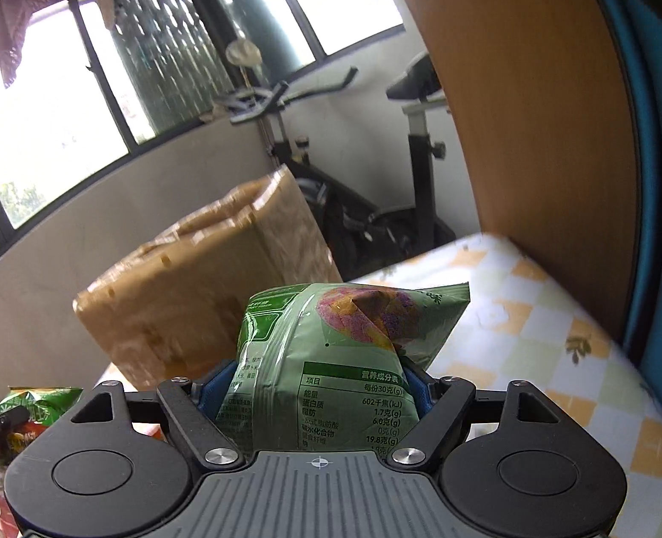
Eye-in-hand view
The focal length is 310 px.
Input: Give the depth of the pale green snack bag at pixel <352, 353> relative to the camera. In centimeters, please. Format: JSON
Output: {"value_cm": 10.5}
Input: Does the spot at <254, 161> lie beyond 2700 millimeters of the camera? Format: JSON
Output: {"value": false}
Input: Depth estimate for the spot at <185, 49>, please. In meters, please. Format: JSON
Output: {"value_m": 1.417}
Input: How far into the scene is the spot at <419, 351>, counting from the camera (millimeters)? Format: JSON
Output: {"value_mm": 132}
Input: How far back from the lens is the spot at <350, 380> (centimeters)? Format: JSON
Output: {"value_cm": 9.9}
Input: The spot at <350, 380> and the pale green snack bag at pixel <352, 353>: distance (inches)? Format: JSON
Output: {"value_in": 0.4}
